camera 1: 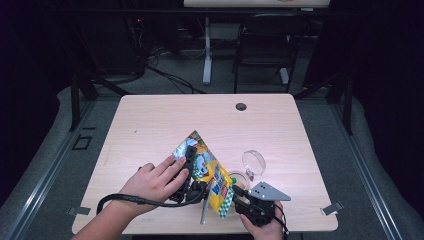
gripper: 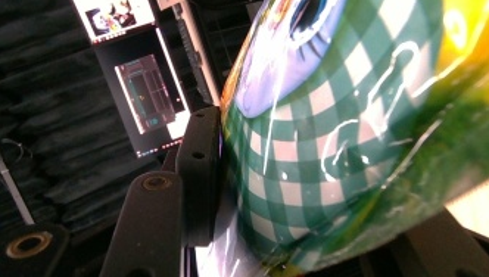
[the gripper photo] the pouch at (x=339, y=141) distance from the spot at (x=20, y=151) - 7.3 ft
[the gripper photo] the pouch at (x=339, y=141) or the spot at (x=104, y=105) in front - The pouch at (x=339, y=141)
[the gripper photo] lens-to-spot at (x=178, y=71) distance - 5.2 ft
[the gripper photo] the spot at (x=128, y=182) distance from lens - 6.5 ft
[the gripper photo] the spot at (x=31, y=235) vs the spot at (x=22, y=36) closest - The spot at (x=31, y=235)
